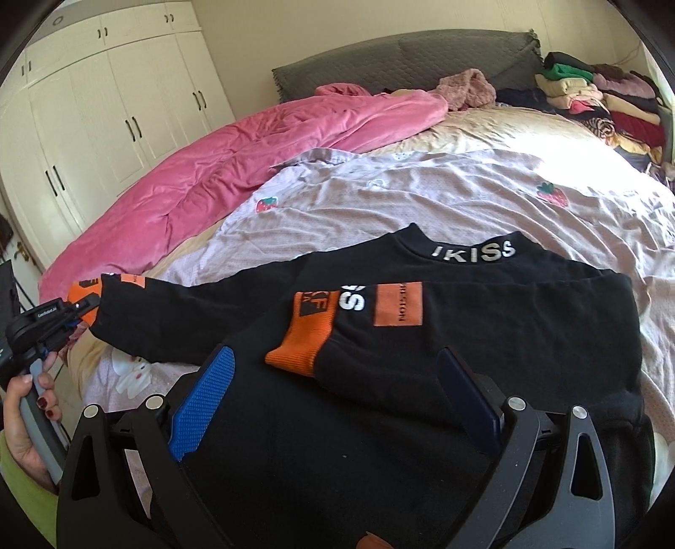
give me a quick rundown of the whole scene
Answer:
A black top with orange details is laid out on a bed, with one sleeve folded across it and the other stretched out to the left, where a hand-held gripper is at its cuff. A pink quilt is bunched up behind it, with a grey headboard and a pile of folded clothes further back. Pale wardrobes line the left wall.
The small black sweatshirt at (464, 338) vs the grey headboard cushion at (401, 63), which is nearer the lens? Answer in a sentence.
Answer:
Of the grey headboard cushion at (401, 63) and the small black sweatshirt at (464, 338), the one nearer the lens is the small black sweatshirt.
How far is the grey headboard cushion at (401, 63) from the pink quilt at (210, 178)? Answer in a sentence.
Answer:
The real-world distance between the grey headboard cushion at (401, 63) and the pink quilt at (210, 178) is approximately 1.611 meters.
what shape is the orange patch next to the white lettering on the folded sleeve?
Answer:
roughly rectangular
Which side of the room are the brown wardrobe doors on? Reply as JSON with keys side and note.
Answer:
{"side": "left", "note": "the wardrobe doors are white or cream, not brown"}
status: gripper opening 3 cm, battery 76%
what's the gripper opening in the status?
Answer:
The gripper opening is 3 cm.
